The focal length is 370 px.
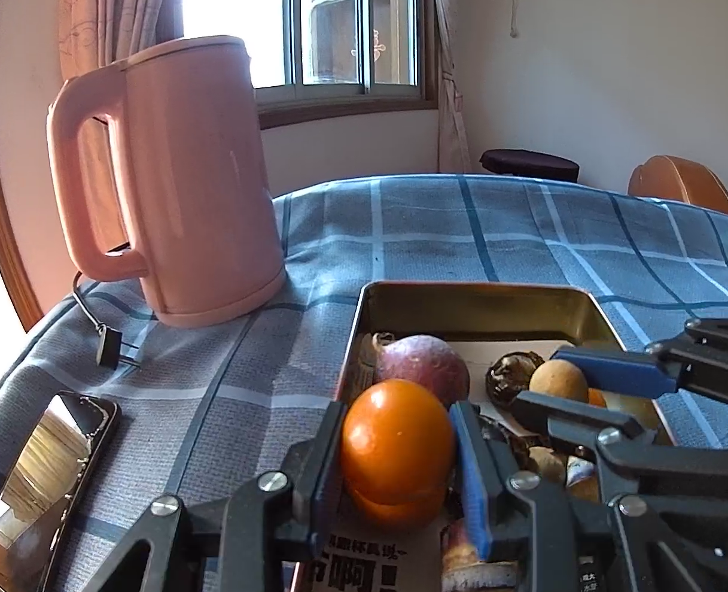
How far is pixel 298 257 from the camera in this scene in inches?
14.68

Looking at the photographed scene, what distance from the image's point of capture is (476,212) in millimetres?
383

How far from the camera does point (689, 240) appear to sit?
1.172 feet

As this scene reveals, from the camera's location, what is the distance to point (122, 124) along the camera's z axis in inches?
8.01

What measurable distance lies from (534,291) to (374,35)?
202.3 centimetres

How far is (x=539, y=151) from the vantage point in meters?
2.182

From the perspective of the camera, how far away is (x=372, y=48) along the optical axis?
5.076 feet

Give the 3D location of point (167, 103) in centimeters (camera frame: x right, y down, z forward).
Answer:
(-14.3, -13.9, 20.9)

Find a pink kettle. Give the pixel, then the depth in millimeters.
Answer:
(182, 179), 242 millimeters

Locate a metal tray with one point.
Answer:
(481,296)

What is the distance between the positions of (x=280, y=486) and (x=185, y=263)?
0.237 metres

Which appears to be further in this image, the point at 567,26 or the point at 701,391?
the point at 567,26

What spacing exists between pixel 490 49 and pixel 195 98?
2567 mm

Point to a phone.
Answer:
(48,497)

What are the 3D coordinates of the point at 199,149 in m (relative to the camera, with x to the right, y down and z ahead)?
(-0.126, -0.111, 0.241)

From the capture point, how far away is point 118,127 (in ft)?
0.668

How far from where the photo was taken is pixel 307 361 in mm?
238

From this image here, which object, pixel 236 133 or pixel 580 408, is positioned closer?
pixel 580 408

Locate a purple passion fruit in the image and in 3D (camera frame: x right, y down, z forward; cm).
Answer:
(422,366), at (2.5, 3.1, 15.7)

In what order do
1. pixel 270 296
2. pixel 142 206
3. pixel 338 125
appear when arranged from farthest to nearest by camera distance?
pixel 338 125 → pixel 270 296 → pixel 142 206

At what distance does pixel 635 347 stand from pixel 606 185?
2442 mm
